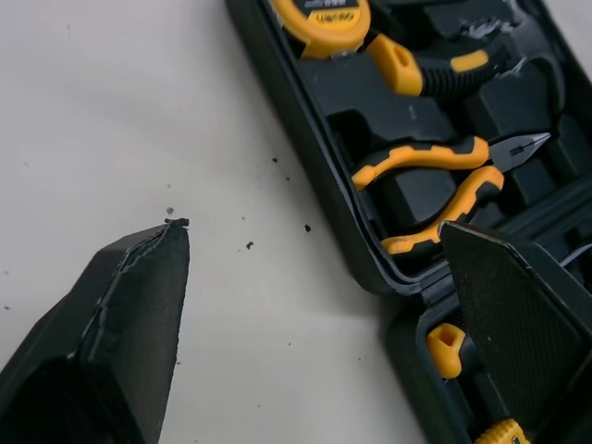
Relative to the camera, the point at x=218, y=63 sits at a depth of 6.7 in.
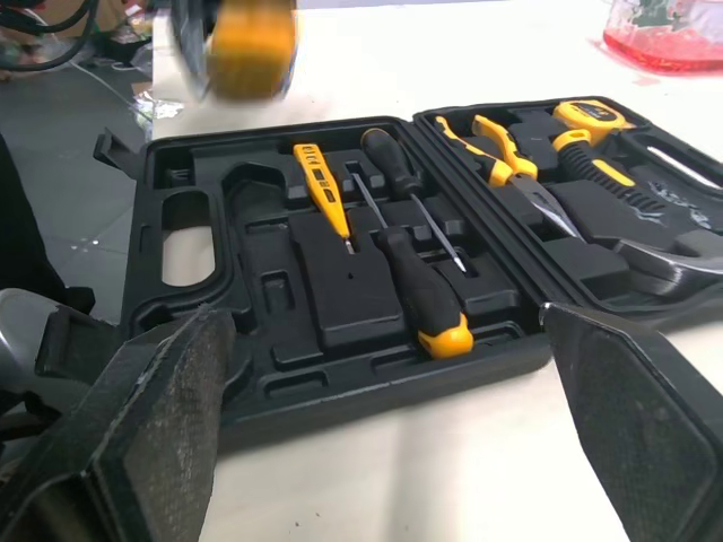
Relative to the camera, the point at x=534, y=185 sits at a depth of 11.0 in.
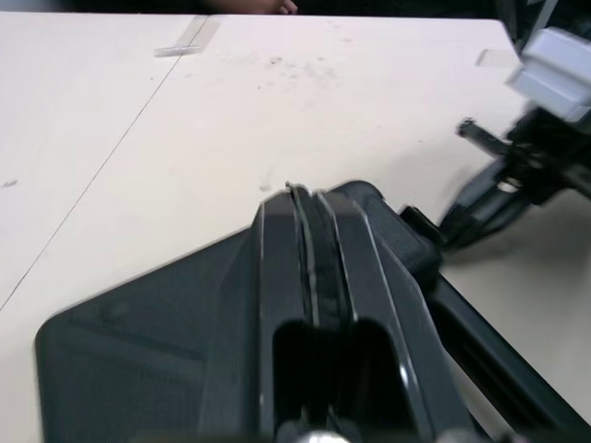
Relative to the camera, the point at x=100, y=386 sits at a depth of 6.1 in.
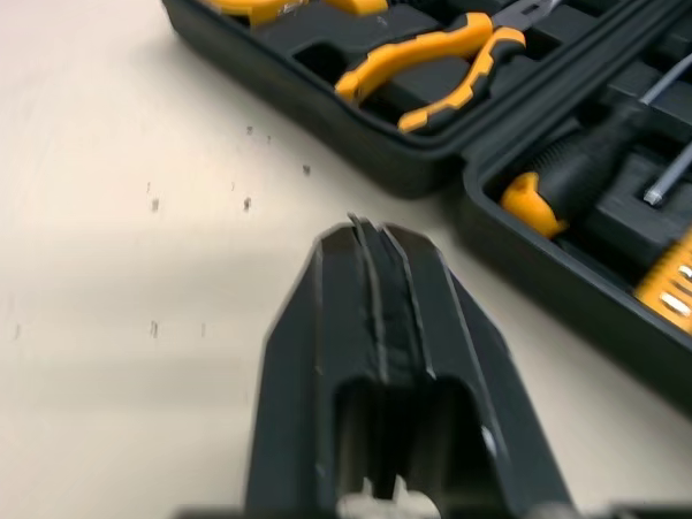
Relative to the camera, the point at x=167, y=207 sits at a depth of 7.5 in.
